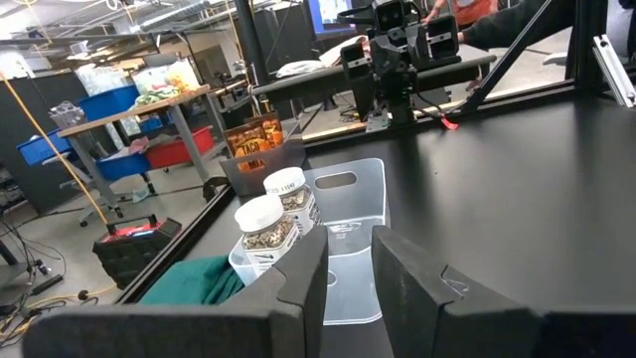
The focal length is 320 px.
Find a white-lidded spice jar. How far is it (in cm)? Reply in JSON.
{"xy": [268, 227], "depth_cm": 28.8}
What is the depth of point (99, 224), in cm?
353.9
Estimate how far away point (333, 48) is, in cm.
118.2
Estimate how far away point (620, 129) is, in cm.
46.8
